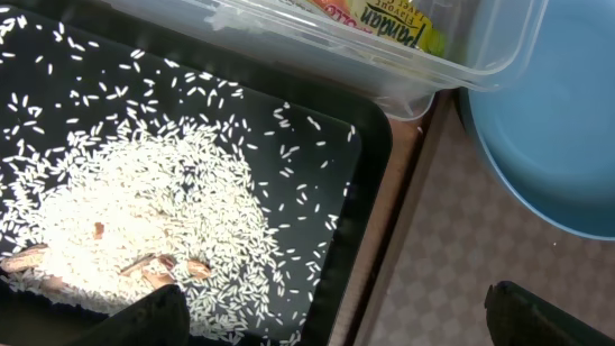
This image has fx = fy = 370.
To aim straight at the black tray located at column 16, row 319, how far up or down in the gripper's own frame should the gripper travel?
down 102 mm
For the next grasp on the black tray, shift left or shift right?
left
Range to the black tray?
217 mm
